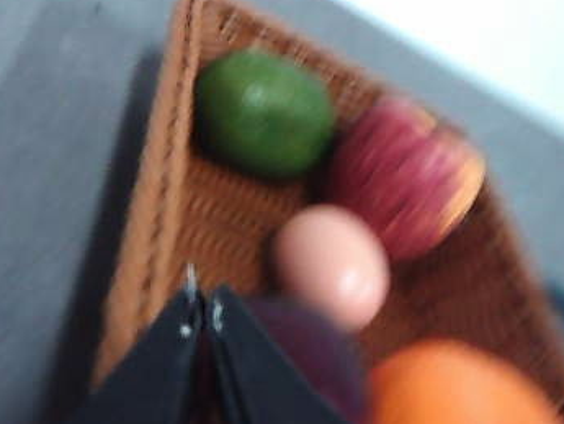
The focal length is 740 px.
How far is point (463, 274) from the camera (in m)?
0.365
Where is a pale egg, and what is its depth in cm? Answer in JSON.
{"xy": [334, 266], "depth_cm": 29.9}
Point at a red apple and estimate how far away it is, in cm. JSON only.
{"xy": [404, 177], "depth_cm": 34.9}
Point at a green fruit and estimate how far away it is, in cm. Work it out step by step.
Location: (262, 112)
Opposite edges: (243, 173), (283, 55)
Size in pixels = √((283 - 243)² + (173 - 55)²) = 125 px
Real size ≈ 6.1 cm
Distance from the camera = focal length × real size / size in pixels = 740 × 6.1 / 125 = 36.1 cm
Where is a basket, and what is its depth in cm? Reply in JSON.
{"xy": [157, 197], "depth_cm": 23.8}
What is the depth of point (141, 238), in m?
0.219
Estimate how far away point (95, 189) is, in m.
0.330
